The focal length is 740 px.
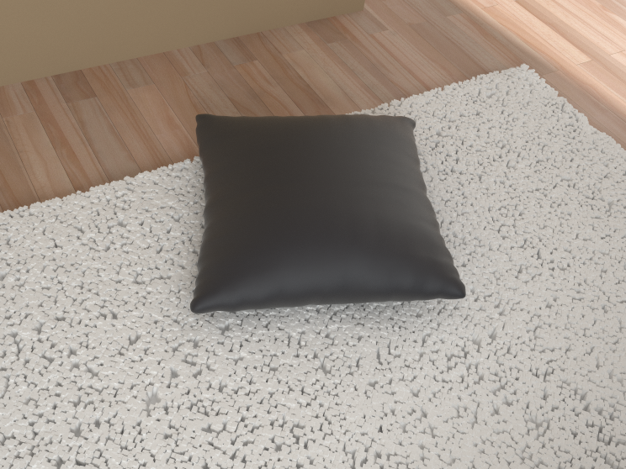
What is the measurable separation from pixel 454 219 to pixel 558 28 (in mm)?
1197

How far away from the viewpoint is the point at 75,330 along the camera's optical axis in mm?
1525

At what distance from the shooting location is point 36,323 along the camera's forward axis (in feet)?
5.01

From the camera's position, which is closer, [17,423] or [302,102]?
[17,423]

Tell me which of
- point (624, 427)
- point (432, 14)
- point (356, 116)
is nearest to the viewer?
point (624, 427)

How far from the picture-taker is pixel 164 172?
186cm

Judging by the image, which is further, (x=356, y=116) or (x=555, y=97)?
(x=555, y=97)

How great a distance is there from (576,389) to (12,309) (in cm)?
119

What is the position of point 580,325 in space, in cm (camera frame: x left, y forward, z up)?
(-61, 170, -21)

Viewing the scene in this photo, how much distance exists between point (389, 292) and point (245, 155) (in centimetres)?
47

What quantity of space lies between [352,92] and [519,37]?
752mm

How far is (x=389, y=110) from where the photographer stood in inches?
84.5

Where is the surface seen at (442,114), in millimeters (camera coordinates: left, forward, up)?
(-382, 2163, 354)

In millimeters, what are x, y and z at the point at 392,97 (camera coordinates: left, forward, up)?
(-245, 2249, 420)

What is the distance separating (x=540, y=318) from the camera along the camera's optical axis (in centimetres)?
170

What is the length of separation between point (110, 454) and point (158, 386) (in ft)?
0.51

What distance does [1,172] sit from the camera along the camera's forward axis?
1.84 m

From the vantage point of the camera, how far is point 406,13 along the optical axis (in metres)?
2.60

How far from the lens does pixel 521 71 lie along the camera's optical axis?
2.38 metres

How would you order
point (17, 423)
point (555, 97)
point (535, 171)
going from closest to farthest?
point (17, 423)
point (535, 171)
point (555, 97)

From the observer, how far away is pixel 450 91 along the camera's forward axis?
2.25 meters

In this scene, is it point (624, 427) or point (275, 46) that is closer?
point (624, 427)

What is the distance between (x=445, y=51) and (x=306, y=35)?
0.47 metres
